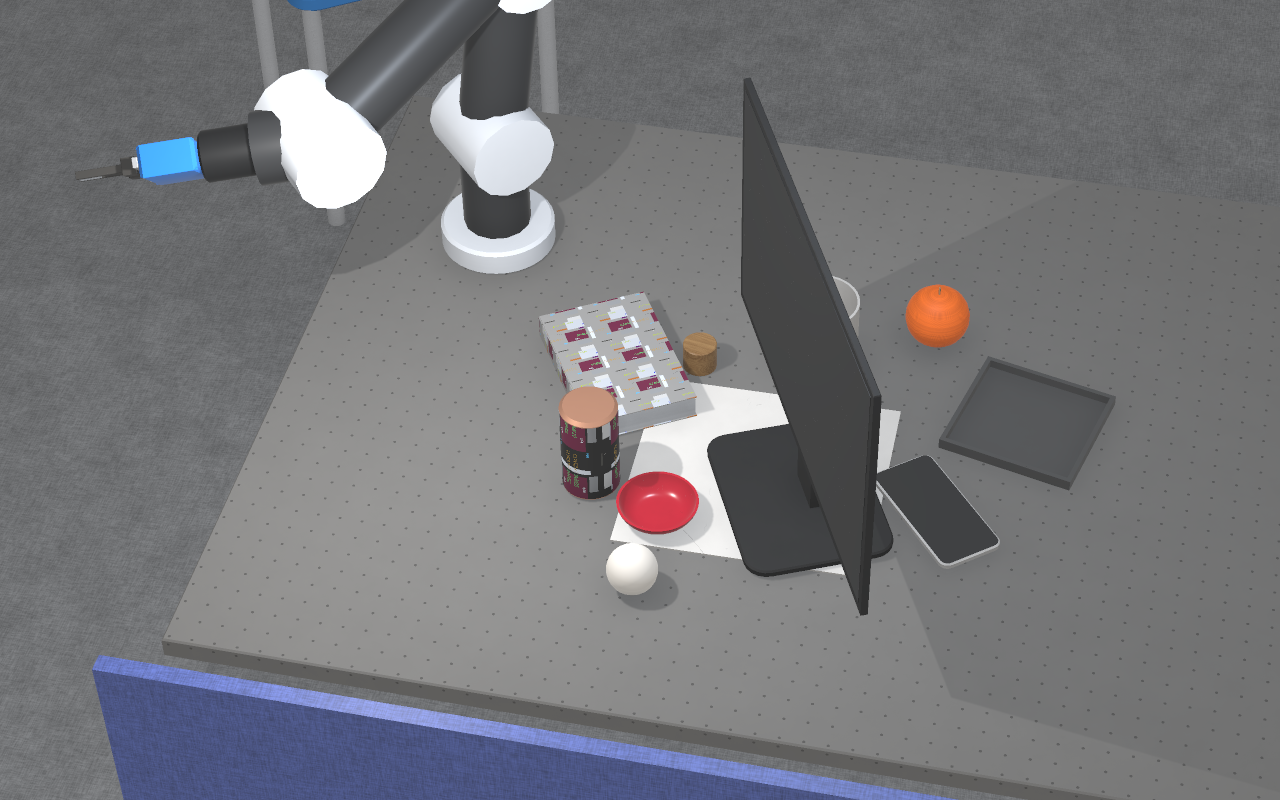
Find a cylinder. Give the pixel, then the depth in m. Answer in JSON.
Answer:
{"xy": [699, 354], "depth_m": 3.170}

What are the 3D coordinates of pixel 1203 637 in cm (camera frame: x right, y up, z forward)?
(60.3, -25.4, 289.3)

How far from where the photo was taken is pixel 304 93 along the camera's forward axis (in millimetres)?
2945

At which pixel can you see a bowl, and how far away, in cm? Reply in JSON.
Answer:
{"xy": [657, 502], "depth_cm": 304.1}

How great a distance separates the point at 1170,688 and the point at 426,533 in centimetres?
83.1

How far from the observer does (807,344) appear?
2.843m

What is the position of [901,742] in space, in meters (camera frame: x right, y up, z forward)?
(0.271, -0.355, 2.798)

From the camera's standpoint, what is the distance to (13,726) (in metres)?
3.695

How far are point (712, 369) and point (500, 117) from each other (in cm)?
39.0

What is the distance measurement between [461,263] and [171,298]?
1116 millimetres

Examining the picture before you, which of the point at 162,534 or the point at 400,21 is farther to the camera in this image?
the point at 162,534

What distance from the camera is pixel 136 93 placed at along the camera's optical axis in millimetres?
4702

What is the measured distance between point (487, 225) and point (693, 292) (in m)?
0.266

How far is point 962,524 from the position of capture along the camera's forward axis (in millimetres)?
3003

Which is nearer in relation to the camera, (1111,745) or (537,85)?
(1111,745)

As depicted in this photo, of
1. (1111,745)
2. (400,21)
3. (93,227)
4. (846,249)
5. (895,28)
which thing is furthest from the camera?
(895,28)

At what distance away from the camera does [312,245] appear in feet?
14.451

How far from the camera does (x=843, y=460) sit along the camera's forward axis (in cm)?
276.2

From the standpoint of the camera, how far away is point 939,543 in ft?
9.787
